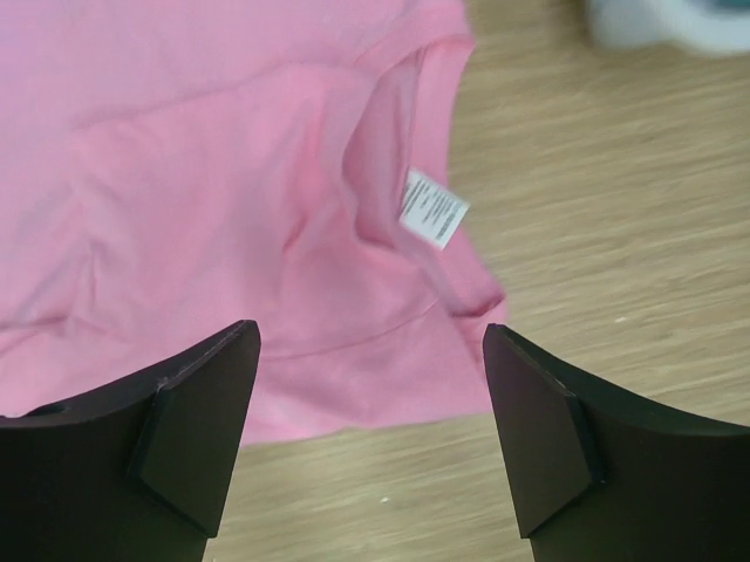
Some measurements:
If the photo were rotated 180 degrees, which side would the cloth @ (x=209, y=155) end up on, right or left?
Right
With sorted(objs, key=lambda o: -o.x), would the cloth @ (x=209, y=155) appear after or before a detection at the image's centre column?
After
